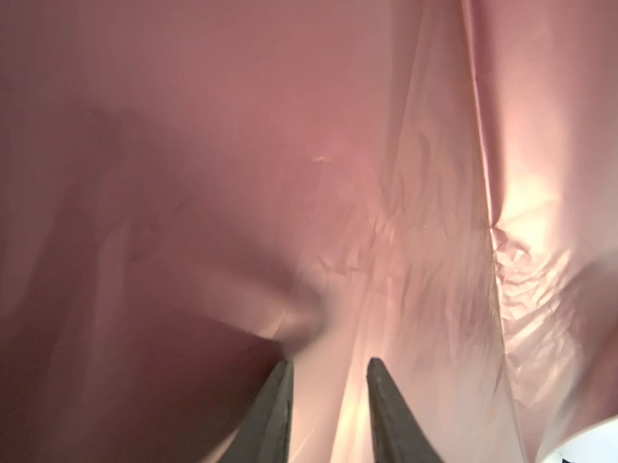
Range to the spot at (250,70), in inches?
around 3 in
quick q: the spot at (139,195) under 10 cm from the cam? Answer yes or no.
yes
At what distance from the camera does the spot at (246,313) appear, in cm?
around 9 cm
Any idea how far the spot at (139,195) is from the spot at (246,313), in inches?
around 2 in
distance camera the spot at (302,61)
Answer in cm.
around 9 cm
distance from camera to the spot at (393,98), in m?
around 0.12 m
